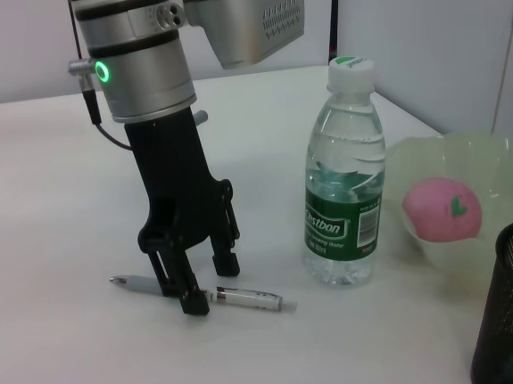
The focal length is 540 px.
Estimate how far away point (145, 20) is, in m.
0.32
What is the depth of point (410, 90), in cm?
76.7
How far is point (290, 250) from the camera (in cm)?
47.8
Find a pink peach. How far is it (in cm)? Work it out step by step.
Pixel: (442, 208)
Opposite edges: (403, 209), (481, 209)
Size in the image = 481 − 403 = 78 px
Real size ≈ 6.4 cm
Distance from the camera = focal length × real size / size in the image = 540 × 6.4 / 78 = 44.3 cm
